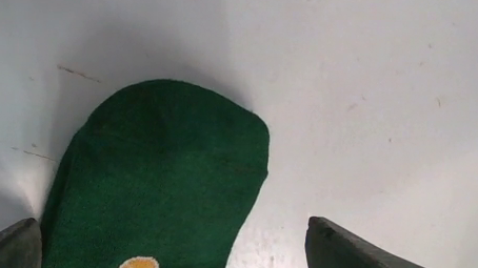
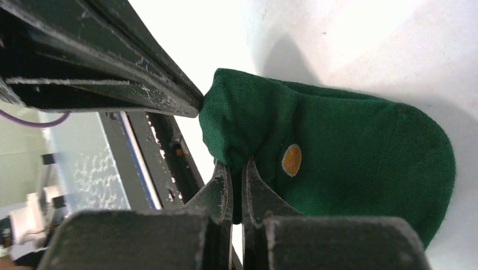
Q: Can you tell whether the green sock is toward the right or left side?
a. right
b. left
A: a. right
